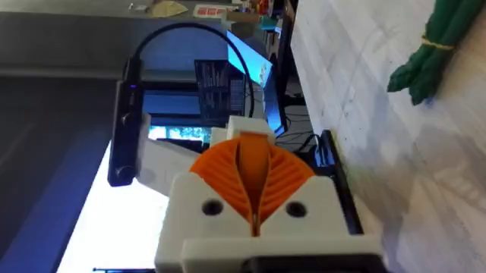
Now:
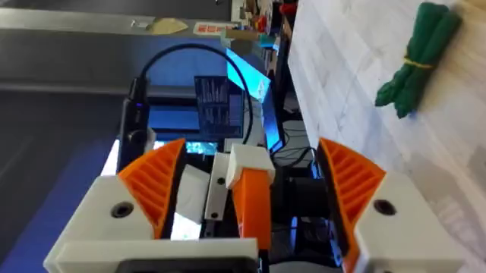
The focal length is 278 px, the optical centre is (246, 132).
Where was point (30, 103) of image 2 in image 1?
[29, 89]
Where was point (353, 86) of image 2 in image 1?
[361, 69]
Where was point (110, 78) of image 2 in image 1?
[109, 63]
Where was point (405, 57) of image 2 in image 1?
[423, 37]
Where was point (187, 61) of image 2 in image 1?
[187, 44]
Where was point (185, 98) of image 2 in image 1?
[185, 83]
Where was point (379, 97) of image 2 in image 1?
[392, 81]
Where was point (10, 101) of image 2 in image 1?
[9, 87]
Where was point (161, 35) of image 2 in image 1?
[160, 18]
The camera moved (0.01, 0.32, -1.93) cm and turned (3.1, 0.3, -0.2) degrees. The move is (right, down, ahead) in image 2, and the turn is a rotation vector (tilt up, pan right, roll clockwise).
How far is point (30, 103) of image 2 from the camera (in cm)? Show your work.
Match in image 1: (29, 89)
Lens distortion: small
Corrected for the turn = (29, 89) rotated by (-3.1, -0.3, 0.2) degrees = (28, 103)
Shift in x = 28 − 30 = -2 px, too small to triangulate
Depth by eye ≈ 321.9 cm
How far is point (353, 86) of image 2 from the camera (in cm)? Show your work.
Match in image 1: (361, 69)
Lens distortion: small
Corrected for the turn = (361, 69) rotated by (-3.1, -0.3, 0.2) degrees = (358, 85)
Shift in x = 358 − 353 = 5 px, too small to triangulate
Depth by eye ≈ 39.4 cm
